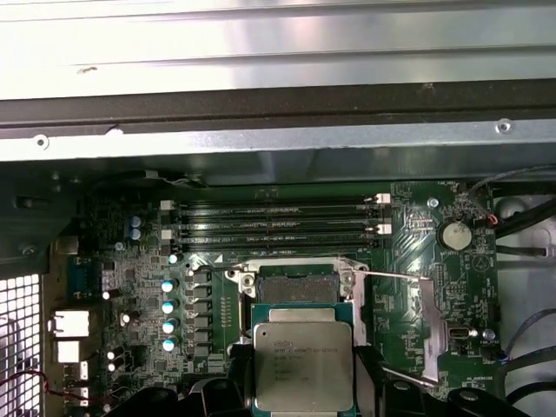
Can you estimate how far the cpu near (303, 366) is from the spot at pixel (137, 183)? My estimate is 167 mm.
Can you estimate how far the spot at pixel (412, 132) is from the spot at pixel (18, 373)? My estimate is 243 mm.
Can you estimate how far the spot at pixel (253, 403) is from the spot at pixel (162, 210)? My estimate is 148 mm.
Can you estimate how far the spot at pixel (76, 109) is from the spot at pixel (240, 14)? My estimate is 221 mm.
